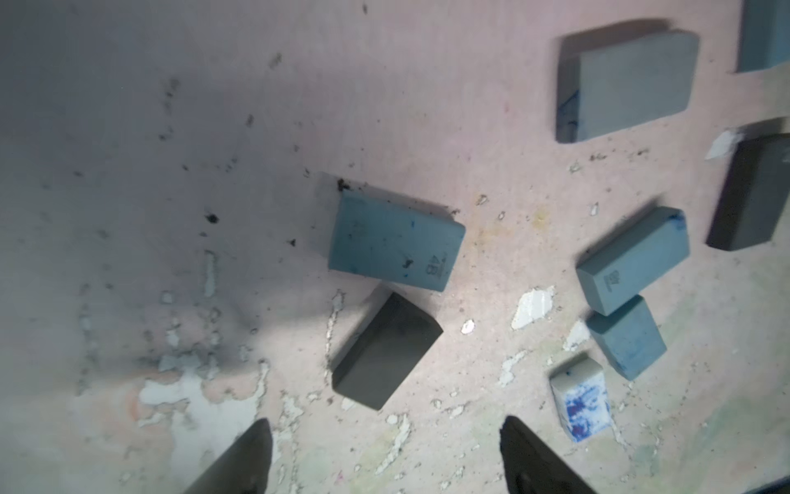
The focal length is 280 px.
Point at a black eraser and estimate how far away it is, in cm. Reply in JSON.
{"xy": [384, 350], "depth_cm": 10.6}
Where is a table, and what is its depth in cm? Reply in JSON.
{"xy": [171, 127], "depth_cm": 7.5}
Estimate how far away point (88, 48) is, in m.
0.066
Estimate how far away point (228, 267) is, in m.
0.091
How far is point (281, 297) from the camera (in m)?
0.098
